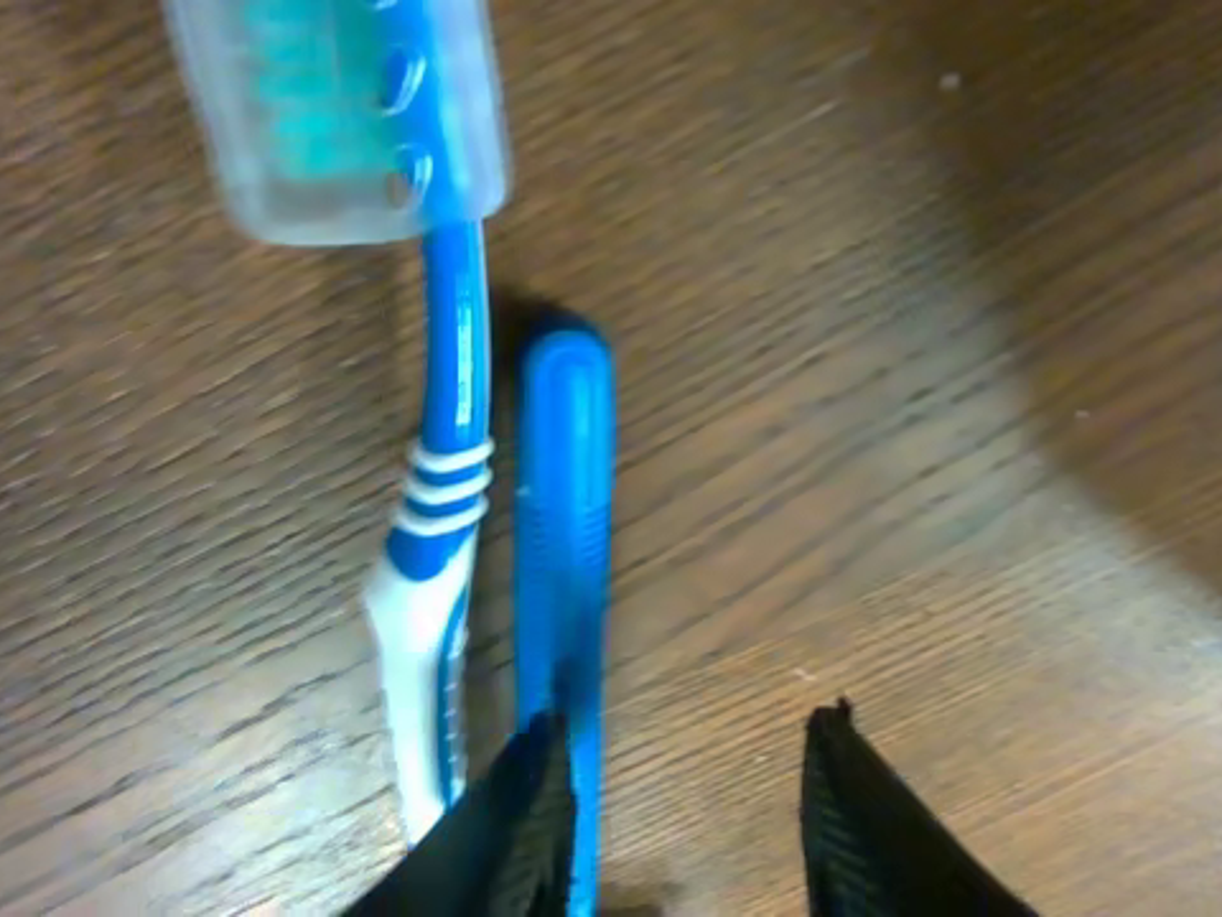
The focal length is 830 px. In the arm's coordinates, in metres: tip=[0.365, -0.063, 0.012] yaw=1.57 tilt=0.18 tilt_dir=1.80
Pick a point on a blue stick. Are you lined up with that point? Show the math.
Blue stick: pixel (566, 510)
Where the gripper would land: (661, 633)
Offset right in the image ~ -0.012 m
Offset up in the image ~ 0.025 m
Image right, in the arm's axes = (cos(yaw), sin(yaw)) = (cos(1.57), sin(1.57)) = (0.001, 1.000)
Image up, in the arm's axes = (-sin(yaw), cos(yaw)) = (-1.000, 0.001)
Move = offset right * image right + offset up * image up = -0.012 * (0.001, 1.000) + 0.025 * (-1.000, 0.001) = (-0.025, -0.012) m
Target = tip + move = (0.365, -0.063) + (-0.025, -0.012) = (0.340, -0.075) m
Length of the move = sqrt((-0.025)**2 + (-0.012)**2) = 0.028 m
Lined up (within 0.02 m)? 0.028 >= 0.02, so no
